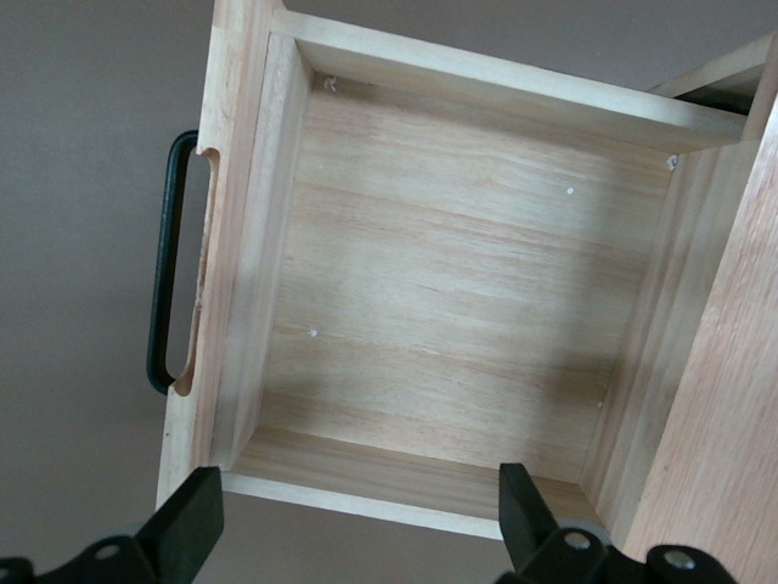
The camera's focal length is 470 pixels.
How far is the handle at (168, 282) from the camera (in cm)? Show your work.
Physical span ≈ 16.1 cm
Opposite edges: (158, 391), (182, 132)
Span in pixels = √((182 − 158)² + (391 − 132)²) = 260 px
Depth = focal length × physical span ÷ span in pixels = 470 × 16.1 ÷ 260 = 29.1 cm
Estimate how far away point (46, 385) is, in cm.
58.0
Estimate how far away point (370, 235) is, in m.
0.340
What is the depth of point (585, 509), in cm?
35.1
